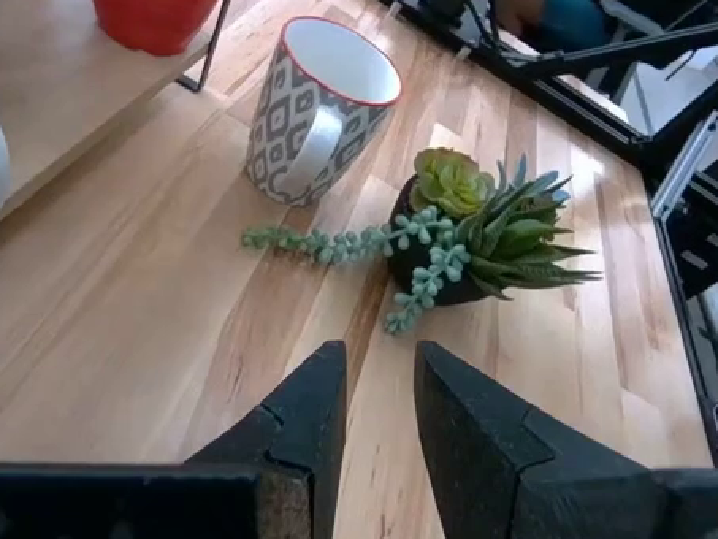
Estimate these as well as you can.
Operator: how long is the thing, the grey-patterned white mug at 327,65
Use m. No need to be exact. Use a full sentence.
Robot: In real life, the grey-patterned white mug at 327,65 is about 0.12 m long.
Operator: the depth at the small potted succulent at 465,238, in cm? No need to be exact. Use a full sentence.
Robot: The small potted succulent at 465,238 sits 32 cm from the camera.
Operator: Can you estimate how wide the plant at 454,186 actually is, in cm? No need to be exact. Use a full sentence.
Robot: The span of the plant at 454,186 from edge to edge is 5 cm.
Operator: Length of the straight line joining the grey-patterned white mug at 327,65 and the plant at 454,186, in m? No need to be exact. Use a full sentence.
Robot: The estimated distance from the plant at 454,186 to the grey-patterned white mug at 327,65 is 0.12 m.
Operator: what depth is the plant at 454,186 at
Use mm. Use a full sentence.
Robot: From where the picture was taken, the plant at 454,186 is about 345 mm away.
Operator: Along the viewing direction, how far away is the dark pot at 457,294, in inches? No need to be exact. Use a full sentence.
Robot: From the viewpoint of this photo, the dark pot at 457,294 is 13 in away.
